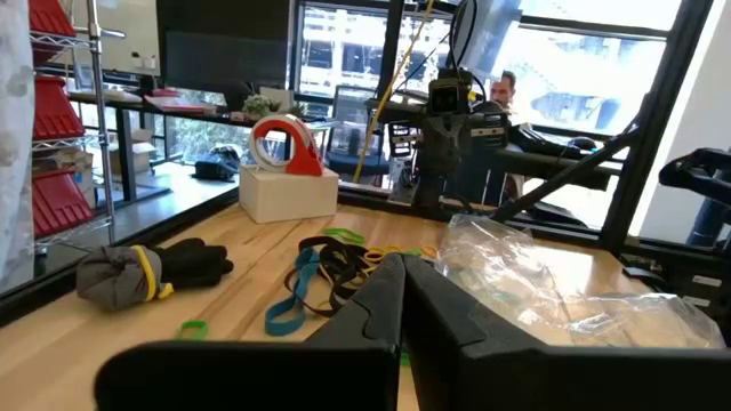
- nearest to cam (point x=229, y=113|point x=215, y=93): point x=229, y=113
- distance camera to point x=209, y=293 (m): 0.4
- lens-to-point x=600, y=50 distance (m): 2.8
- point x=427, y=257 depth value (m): 0.6
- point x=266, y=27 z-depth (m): 2.9
